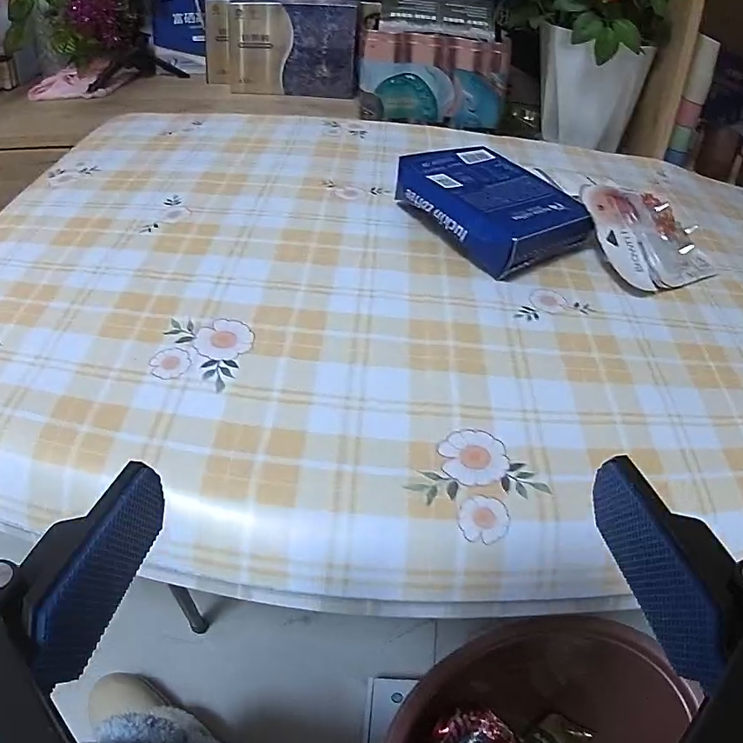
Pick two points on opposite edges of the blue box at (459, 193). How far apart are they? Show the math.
Physical size ≈ 16.8 cm
Endpoints: (399, 158), (562, 254)
Size in pixels = sqrt((562 - 399)^2 + (254 - 158)^2) = 189 px
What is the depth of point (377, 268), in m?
0.415
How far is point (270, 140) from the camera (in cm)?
60.5
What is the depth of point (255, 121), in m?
0.656
